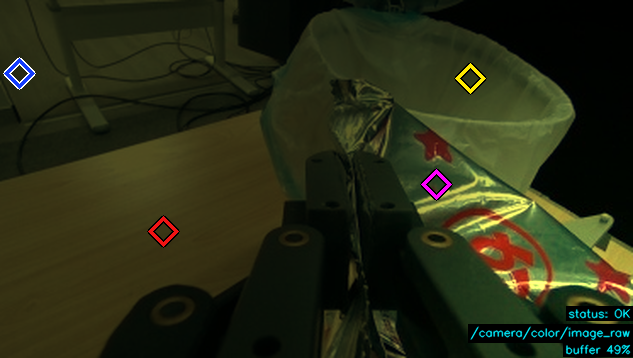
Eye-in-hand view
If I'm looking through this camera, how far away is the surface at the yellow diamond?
about 36.7 cm

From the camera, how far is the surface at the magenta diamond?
about 14.0 cm

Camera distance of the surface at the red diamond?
about 42.6 cm

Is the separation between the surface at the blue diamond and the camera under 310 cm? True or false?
true

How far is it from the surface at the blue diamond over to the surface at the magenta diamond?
about 232.4 cm

